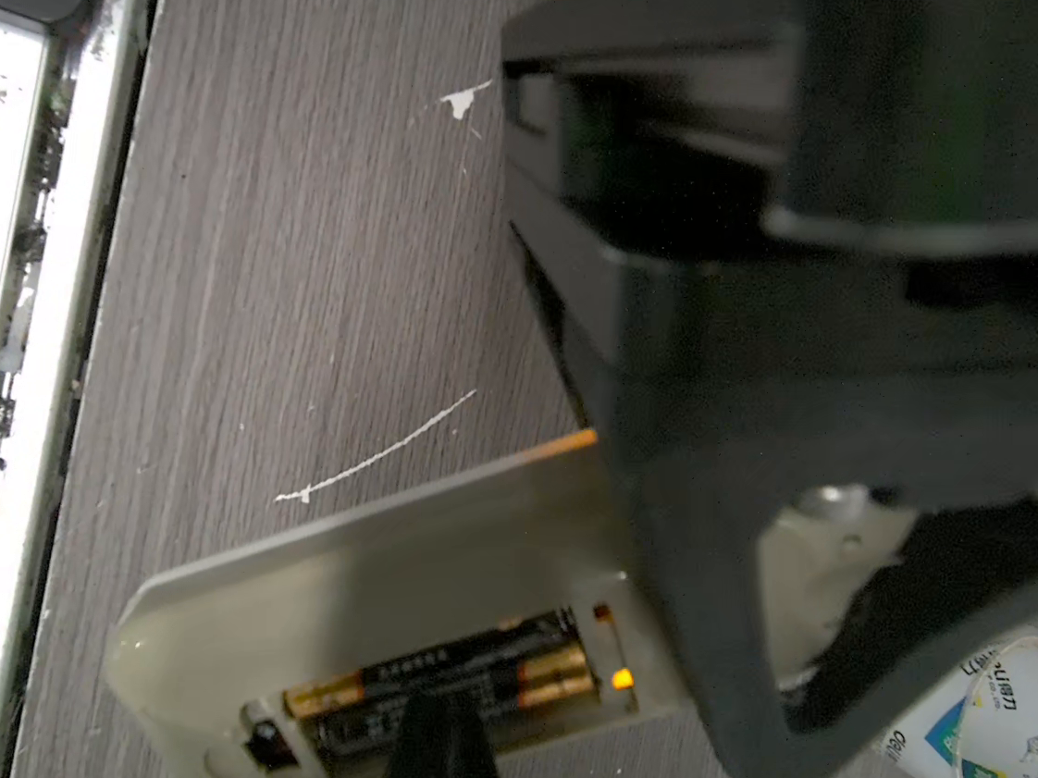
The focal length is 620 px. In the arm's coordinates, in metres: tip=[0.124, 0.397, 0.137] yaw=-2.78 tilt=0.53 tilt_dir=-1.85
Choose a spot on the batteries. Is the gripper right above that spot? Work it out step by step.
Batteries: pixel (457, 670)
Where the gripper would land: (423, 711)
Gap right in the picture ≈ 0.002 m
Gap up in the picture ≈ 0.009 m
Picture right, in the arm's axes = (cos(yaw), sin(yaw)) = (cos(-2.78), sin(-2.78)) = (-0.935, -0.354)
Picture up, in the arm's axes = (-sin(yaw), cos(yaw)) = (0.354, -0.935)
Move = gap right * picture right + gap up * picture up = 0.002 * (-0.935, -0.354) + 0.009 * (0.354, -0.935) = (0.001, -0.009) m
Goal = tip + move = (0.124, 0.397) + (0.001, -0.009) = (0.125, 0.388) m
Length of the move = sqrt(0.001^2 + (-0.009)^2) = 0.009 m
Lined up (within 0.02 m)? 0.009 < 0.02, so yes
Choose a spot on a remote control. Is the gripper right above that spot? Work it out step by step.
Remote control: pixel (362, 588)
Where the gripper would land: (423, 711)
Gap right in the picture ≈ -0.011 m
Gap up in the picture ≈ 0.021 m
Picture right, in the arm's axes = (cos(yaw), sin(yaw)) = (cos(-2.78), sin(-2.78)) = (-0.935, -0.354)
Picture up, in the arm's axes = (-sin(yaw), cos(yaw)) = (0.354, -0.935)
Move = gap right * picture right + gap up * picture up = -0.011 * (-0.935, -0.354) + 0.021 * (0.354, -0.935) = (0.018, -0.016) m
Goal = tip + move = (0.124, 0.397) + (0.018, -0.016) = (0.142, 0.381) m
Length of the move = sqrt(0.018^2 + (-0.016)^2) = 0.024 m
Lined up (within 0.02 m)? 0.024 >= 0.02, so no
